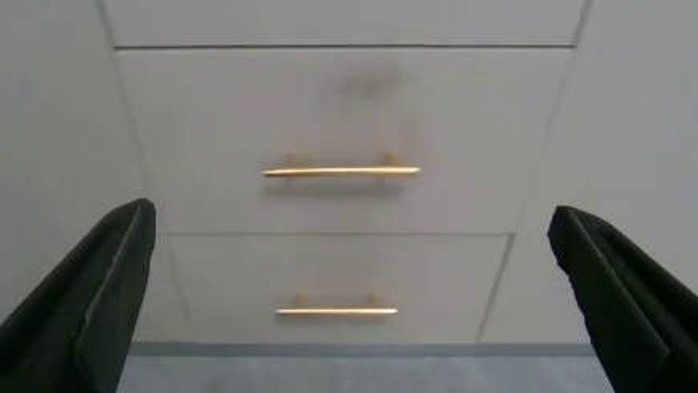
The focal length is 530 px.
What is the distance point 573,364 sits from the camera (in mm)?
797

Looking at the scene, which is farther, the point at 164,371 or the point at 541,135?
the point at 164,371

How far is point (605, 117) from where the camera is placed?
48.0cm

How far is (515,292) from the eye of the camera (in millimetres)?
635

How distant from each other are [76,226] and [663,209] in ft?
1.998

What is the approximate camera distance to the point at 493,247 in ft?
1.910

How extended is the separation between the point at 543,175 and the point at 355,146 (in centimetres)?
18.6

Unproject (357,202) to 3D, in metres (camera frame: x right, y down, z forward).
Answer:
(0.008, 0.007, 0.531)

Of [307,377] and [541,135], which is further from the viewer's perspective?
[307,377]

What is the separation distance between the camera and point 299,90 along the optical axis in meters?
0.446

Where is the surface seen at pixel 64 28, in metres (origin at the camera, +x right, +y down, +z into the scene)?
(-0.220, -0.130, 0.403)

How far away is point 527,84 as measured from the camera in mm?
454

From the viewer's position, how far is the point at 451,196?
53.1 cm

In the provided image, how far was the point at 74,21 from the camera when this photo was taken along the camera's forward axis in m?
0.400

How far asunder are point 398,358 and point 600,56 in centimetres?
51.3

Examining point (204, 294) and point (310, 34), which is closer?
point (310, 34)

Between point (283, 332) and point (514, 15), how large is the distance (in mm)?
451

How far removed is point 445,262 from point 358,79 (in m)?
0.249

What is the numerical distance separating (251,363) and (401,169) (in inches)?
17.06

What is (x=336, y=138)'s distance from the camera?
0.479 metres

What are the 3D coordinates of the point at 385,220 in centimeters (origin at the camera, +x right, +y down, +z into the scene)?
(3.8, 2.6, 54.7)
